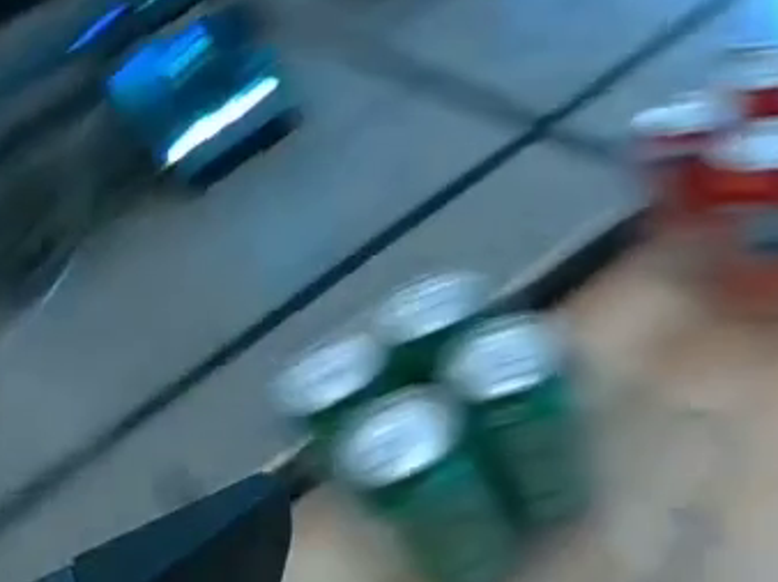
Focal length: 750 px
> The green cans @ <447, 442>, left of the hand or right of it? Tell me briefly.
Left, I think.
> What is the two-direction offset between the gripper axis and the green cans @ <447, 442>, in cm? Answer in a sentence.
Shift 3.2 centimetres left and 9.6 centimetres down.
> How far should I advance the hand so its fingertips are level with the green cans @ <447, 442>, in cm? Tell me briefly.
Around 23.4 centimetres forward.
